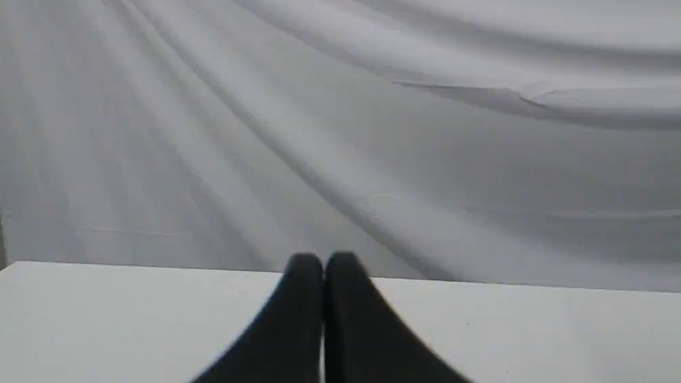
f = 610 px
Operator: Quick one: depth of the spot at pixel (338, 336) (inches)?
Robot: 3.7
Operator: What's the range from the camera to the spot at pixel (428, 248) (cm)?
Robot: 117.1
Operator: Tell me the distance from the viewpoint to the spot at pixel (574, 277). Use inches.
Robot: 46.5
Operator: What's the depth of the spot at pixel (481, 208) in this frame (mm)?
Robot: 1141
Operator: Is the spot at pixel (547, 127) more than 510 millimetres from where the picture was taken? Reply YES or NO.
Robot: YES.
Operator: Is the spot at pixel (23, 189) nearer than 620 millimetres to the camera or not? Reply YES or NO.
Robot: NO.
